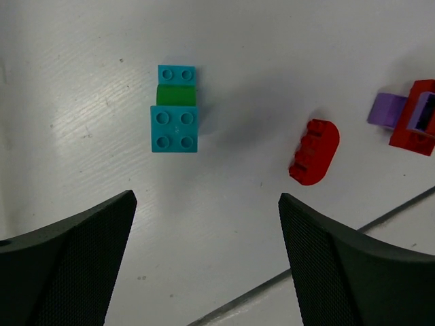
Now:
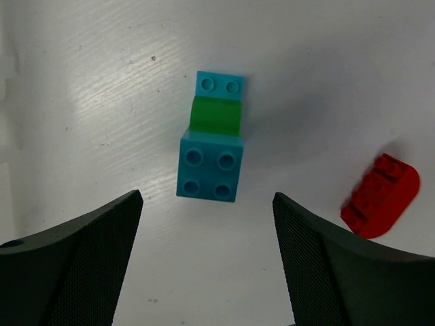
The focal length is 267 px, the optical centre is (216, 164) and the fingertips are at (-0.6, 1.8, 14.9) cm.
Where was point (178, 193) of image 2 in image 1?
[153, 150]
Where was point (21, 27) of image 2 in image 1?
[7, 43]
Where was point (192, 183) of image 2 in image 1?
[162, 138]
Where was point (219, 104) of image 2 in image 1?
[178, 89]
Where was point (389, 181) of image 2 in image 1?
[317, 137]
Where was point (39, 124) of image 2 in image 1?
[26, 125]
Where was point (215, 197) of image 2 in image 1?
[182, 149]
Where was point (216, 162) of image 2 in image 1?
[179, 120]
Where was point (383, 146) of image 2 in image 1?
[310, 113]
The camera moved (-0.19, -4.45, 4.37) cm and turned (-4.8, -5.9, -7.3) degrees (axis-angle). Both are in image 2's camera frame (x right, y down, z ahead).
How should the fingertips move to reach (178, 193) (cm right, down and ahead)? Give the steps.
Match in image 1: (153, 150)
Lens distortion: small
Corrected for the turn = (153, 150) rotated by (4.8, 5.9, 7.3) degrees = (185, 122)
Disparity in y = 122 - 193 = -71 px
Pixels from centre = 122 - 164 = -42 px
Depth = (focal length * move down - pixels from centre * move ahead) / disparity = (267 * (-4.45) - (-42) * 4.37) / (-71) = (-1188.15 - (-183.54)) / (-71) = -1004.61 / (-71) = 14.1 cm
Right of the camera = (x - centre x) * depth / focal length = (178 - 216) * 14.1 / 267 = -2.0 cm
Down from the camera = (y - centre y) * depth / focal length = (193 - 164) * 14.1 / 267 = 1.5 cm
From the fingertips = (right, down, depth) - fingertips = (-2.0, 1.5, 14.1) - (-0.6, 1.8, 14.9) = (-1.4, -0.3, -0.8) cm
Between the fingers? yes
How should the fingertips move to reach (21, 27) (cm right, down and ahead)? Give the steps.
Match in image 1: (7, 43)
Lens distortion: small
Corrected for the turn = (7, 43) rotated by (4.8, 5.9, 7.3) degrees = (58, 1)
Disparity in x = 58 - 21 = 37 px
Pixels from centre = 58 - 216 = -158 px
Depth = (focal length * move right - pixels from centre * move ahead) / disparity = (267 * (-0.19) - (-158) * 4.37) / 37 = (-50.73 - (-690.46)) / 37 = 639.73 / 37 = 17.3 cm
Right of the camera: about -12.8 cm
Down from the camera: about -9.0 cm
From the fingertips = (right, down, depth) - fingertips = (-12.8, -9.0, 17.3) - (-0.6, 1.8, 14.9) = (-12.2, -10.8, 2.4) cm
Between the fingers? no
